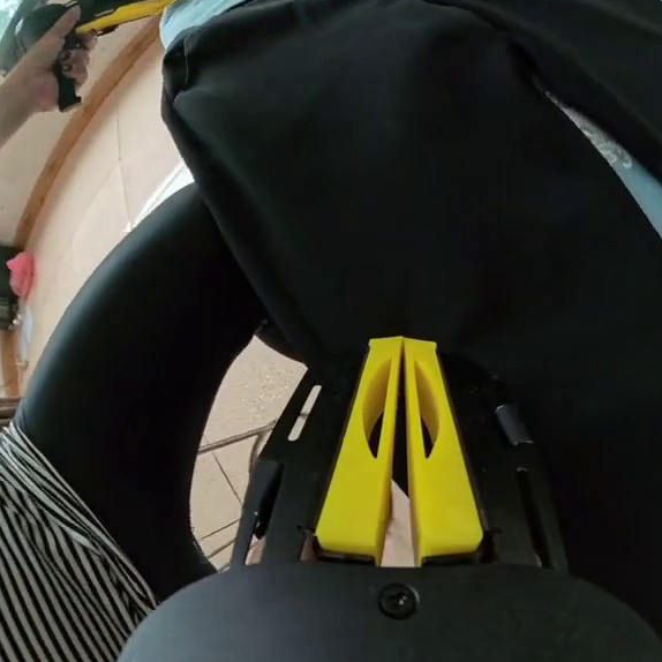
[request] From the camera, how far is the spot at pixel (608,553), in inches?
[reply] 4.6 in
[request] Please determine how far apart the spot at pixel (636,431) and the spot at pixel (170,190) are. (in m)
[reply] 1.493 m
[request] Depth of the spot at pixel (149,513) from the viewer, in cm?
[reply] 24.1 cm
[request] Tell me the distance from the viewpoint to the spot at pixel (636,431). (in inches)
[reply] 4.7 in
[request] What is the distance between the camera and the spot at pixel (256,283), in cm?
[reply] 23.7 cm
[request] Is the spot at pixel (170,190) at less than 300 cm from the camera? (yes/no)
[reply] Yes
